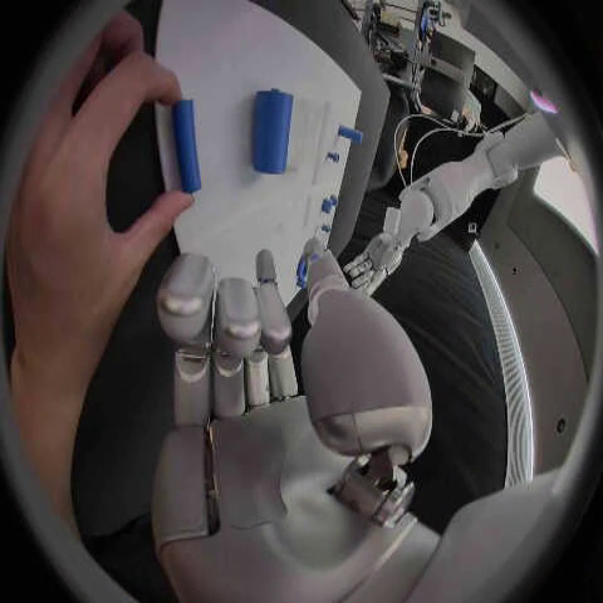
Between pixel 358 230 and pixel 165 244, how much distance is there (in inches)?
67.38

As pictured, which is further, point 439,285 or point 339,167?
point 439,285

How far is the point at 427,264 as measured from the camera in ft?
4.623

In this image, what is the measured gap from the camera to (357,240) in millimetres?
1466

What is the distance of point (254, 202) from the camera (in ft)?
0.547

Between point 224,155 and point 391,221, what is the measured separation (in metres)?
0.340

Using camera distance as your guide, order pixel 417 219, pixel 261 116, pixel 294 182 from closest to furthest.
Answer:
pixel 261 116 → pixel 294 182 → pixel 417 219

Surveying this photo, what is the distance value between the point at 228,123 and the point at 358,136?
0.217 m

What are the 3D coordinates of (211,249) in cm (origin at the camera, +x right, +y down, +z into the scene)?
(-8.1, -4.0, 14.7)

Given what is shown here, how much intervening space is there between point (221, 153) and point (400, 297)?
4.322 ft

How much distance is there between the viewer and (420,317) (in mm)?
1029

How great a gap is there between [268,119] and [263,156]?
0.026m

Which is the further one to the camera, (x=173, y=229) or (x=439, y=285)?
(x=439, y=285)

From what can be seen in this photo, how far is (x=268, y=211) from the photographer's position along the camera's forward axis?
0.192 metres

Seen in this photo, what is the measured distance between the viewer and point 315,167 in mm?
231

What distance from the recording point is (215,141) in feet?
0.327

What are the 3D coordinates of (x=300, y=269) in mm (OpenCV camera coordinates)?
(10, -54, 355)

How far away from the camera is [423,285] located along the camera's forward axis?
122.1 centimetres

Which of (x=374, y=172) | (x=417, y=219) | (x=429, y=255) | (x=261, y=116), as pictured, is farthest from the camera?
(x=429, y=255)

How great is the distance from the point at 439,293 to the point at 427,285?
0.128m

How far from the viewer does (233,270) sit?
184 mm

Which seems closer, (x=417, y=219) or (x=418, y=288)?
(x=417, y=219)

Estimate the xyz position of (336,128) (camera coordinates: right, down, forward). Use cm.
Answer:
(6.6, -22.9, 22.0)
